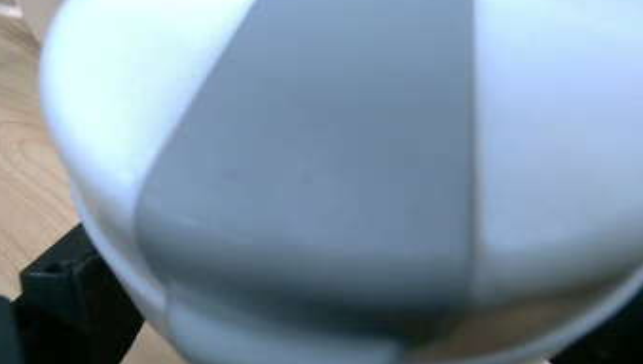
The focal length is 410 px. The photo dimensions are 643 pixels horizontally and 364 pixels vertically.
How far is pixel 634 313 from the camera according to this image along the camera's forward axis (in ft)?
0.220

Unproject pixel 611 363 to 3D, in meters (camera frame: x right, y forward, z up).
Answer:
(0.047, 0.069, -0.030)

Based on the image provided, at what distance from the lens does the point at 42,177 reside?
17.7 centimetres

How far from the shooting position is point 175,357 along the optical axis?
13.3 cm

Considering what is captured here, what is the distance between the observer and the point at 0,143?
0.189 meters

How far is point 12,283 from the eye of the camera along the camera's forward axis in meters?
0.146

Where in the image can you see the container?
[344, 162]

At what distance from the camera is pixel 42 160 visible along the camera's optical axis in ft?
0.603

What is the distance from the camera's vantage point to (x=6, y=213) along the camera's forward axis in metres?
0.165

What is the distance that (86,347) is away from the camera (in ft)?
0.213
